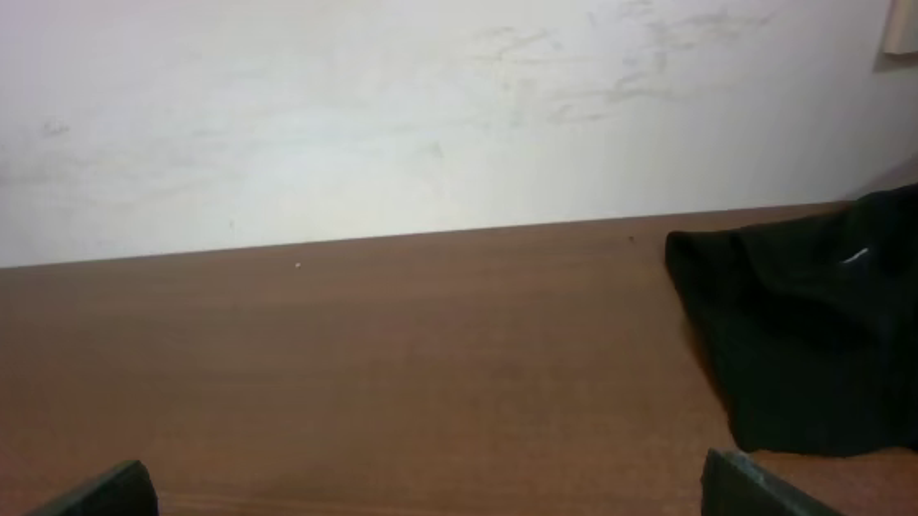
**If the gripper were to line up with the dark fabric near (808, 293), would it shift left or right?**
Pretty sure it's right.

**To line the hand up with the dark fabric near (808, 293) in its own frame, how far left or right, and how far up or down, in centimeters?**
Go 25.1 cm right and 6.6 cm down.

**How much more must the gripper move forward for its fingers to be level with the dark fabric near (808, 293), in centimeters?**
23.2 cm more.

